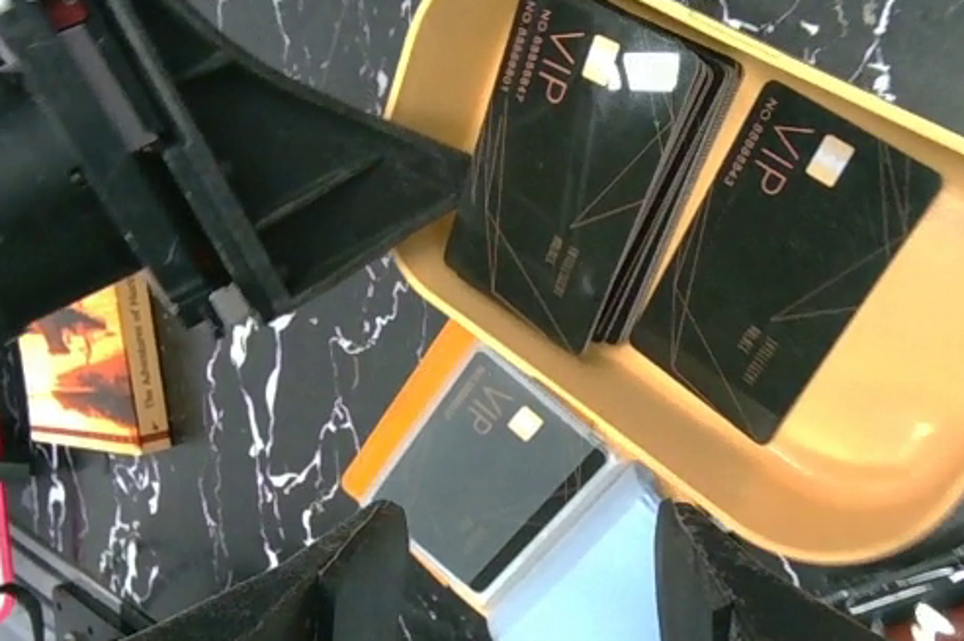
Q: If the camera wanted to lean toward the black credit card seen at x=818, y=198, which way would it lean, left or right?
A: right
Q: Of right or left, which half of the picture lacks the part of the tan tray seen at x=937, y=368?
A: left
